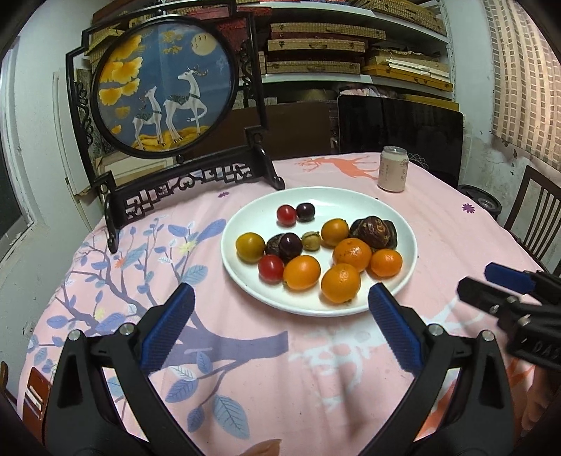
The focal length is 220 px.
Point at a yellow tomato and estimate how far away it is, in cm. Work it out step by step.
Pixel: (250, 247)
Opposite edges: (245, 262), (253, 232)
Size in pixels = √((253 - 245)² + (262 - 232)²) = 31 px
Real size ≈ 3.8 cm
Depth = focal length · real size / size in pixels = 220 · 3.8 / 31 = 27.0 cm
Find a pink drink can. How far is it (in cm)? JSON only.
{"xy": [392, 168], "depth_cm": 39.1}
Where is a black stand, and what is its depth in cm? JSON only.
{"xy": [164, 84], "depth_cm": 30.2}
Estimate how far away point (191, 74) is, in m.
0.323
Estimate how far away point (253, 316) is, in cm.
21.0
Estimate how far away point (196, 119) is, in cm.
37.4
